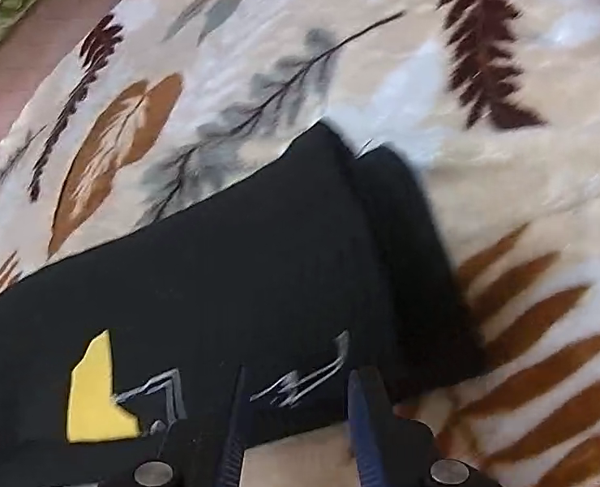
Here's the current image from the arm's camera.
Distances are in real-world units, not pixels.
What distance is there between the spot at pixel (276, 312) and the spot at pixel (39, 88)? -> 49.7cm.
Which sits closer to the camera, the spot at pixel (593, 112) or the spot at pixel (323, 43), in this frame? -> The spot at pixel (593, 112).
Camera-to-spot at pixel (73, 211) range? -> 35.3cm.
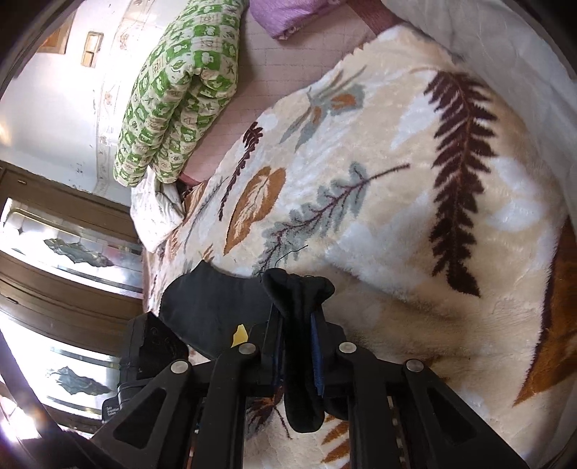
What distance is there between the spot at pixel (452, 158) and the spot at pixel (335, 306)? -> 14.7cm.
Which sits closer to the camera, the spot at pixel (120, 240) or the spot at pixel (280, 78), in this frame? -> The spot at pixel (280, 78).
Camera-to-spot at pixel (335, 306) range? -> 17.0cm.
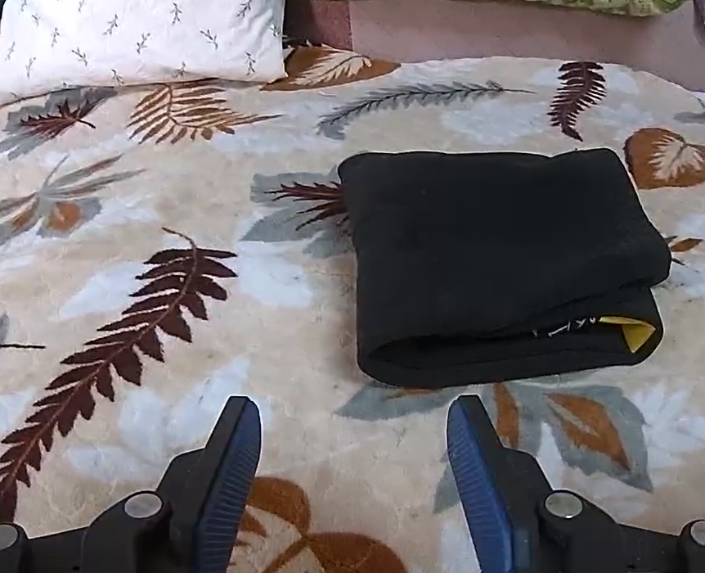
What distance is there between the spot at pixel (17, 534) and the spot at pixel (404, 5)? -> 63.0cm.
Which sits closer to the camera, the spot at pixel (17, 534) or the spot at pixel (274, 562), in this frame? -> The spot at pixel (17, 534).
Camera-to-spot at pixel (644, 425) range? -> 22.0cm.
